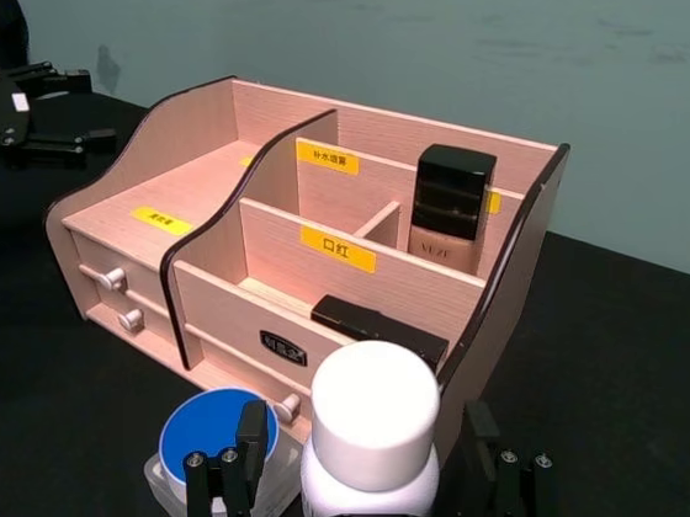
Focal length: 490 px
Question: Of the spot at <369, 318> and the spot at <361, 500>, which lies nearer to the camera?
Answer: The spot at <361, 500>.

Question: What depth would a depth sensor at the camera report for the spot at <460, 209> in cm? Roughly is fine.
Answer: 26 centimeters.

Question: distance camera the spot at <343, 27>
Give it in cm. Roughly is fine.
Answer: 52 centimeters.

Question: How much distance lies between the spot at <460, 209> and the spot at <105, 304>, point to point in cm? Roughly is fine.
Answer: 27 centimeters.

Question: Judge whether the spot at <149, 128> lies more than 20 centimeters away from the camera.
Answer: Yes.

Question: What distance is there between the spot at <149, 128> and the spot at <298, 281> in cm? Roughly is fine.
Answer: 17 centimeters.

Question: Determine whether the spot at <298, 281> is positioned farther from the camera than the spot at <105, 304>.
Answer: No.

